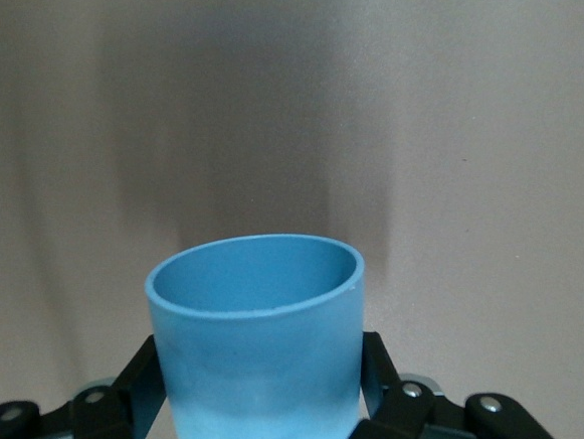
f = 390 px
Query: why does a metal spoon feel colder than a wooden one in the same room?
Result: metal conducts heat away from your hand faster than wood does.
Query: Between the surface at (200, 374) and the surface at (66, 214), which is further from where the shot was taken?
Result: It's the surface at (66, 214).
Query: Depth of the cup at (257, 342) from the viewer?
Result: Somewhere near 11.4 centimeters.
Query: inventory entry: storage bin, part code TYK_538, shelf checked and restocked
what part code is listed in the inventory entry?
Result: the part code listed is TYK_538.
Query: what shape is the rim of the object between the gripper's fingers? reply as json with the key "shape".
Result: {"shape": "round"}
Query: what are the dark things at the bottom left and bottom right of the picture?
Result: black gripper fingers
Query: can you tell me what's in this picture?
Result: a blue cup sits between the black fingers of a gripper, with a plain greyish surface behind it.
